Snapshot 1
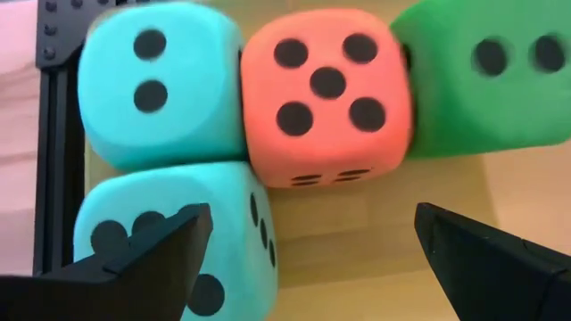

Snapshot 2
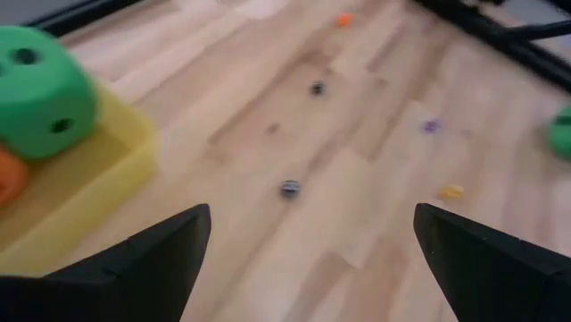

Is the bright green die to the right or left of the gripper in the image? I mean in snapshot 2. Left
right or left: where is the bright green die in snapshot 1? Right
